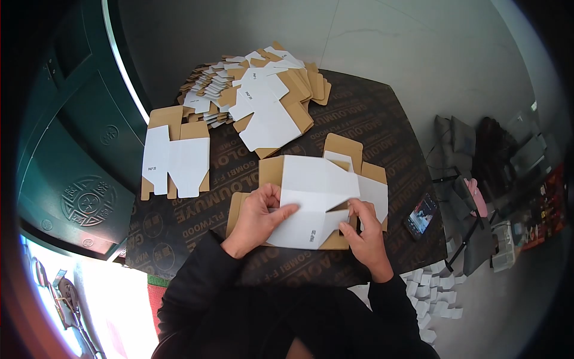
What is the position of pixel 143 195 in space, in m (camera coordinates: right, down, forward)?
(-0.381, 0.034, 0.336)

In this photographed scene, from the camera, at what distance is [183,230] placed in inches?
13.27

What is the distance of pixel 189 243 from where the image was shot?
0.330 metres

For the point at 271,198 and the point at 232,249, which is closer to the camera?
the point at 232,249

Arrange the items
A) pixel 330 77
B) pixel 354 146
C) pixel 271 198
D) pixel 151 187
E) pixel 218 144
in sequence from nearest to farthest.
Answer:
1. pixel 271 198
2. pixel 151 187
3. pixel 218 144
4. pixel 354 146
5. pixel 330 77

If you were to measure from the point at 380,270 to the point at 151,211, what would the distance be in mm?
513

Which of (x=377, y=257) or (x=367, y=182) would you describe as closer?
(x=377, y=257)

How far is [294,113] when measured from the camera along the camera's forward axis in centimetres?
47.9

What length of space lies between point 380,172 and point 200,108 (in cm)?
53.8

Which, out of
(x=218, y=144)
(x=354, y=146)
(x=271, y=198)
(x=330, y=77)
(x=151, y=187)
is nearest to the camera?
(x=271, y=198)

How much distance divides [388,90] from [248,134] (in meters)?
0.688

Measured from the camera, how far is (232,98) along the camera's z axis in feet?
1.360

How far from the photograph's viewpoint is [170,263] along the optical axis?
298mm

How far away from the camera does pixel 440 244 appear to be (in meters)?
0.423

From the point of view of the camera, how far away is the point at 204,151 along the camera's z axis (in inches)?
15.55

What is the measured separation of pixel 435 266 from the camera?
107.4 cm

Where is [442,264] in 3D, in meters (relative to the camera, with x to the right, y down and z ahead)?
(1.207, 0.688, 1.053)

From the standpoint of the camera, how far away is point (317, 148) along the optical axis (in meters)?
0.489

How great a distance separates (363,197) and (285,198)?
20.2 cm

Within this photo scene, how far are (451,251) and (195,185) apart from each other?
6.552 ft

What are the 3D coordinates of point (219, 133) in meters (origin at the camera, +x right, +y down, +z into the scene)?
(-0.214, -0.132, 0.459)

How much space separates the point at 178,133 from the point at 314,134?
374 mm

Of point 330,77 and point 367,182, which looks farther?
point 330,77
